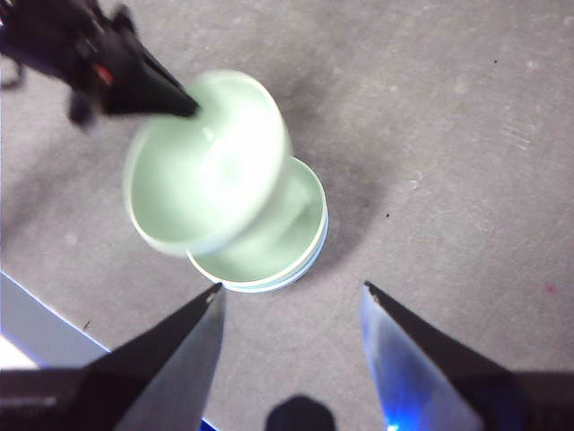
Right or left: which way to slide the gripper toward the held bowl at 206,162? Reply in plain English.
left

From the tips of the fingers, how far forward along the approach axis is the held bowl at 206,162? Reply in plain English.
About 23.2 cm along the axis.

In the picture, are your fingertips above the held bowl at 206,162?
No.

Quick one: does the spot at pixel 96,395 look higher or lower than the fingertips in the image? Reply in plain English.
The spot at pixel 96,395 is lower in the image.

